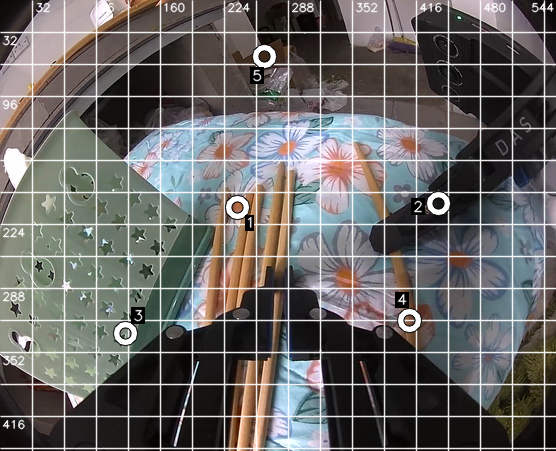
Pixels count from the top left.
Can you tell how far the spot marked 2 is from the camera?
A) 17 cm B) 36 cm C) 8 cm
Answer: C
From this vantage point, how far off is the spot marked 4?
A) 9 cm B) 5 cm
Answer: A
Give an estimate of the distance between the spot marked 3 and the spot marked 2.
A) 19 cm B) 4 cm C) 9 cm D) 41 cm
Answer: A
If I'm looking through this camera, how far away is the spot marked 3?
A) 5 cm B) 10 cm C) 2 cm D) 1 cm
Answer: B
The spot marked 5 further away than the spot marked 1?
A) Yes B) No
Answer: A
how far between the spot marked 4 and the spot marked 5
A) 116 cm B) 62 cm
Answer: A
